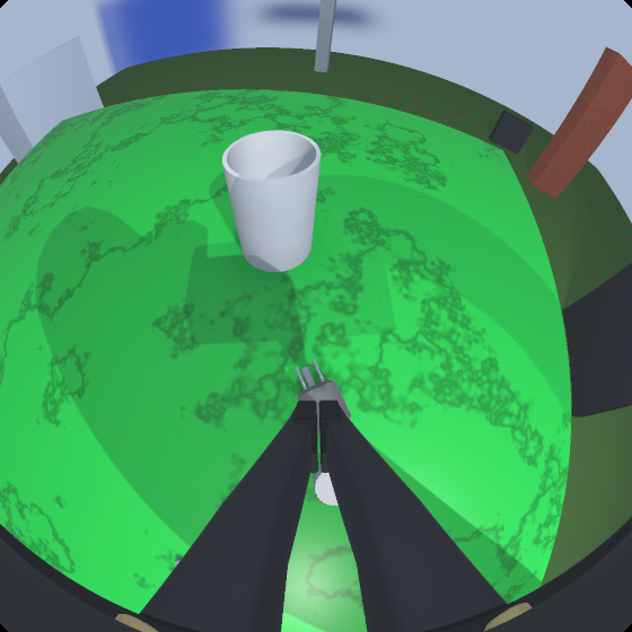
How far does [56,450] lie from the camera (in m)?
0.149

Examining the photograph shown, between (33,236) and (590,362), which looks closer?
(33,236)

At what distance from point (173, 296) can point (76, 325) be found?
11.7 cm

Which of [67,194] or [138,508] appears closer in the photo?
[138,508]

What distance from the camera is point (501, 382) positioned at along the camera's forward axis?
0.688 feet

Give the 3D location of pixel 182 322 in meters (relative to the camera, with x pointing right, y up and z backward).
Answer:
(-0.112, -0.005, -0.211)

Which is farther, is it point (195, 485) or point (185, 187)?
point (185, 187)

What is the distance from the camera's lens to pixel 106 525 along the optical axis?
133mm

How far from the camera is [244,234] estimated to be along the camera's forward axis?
19.9cm

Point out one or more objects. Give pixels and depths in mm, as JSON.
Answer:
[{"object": "plug", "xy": [319, 391], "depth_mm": 166}, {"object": "mug", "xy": [273, 202], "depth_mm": 160}]

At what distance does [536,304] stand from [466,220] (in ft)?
0.434

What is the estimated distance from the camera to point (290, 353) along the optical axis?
208mm

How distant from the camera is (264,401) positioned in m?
0.192

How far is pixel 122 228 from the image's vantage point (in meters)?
0.247

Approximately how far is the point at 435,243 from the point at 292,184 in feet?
0.592

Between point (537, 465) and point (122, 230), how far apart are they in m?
0.502

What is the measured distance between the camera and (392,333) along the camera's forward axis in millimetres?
221

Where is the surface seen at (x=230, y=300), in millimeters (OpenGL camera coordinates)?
(-71, 13, -222)
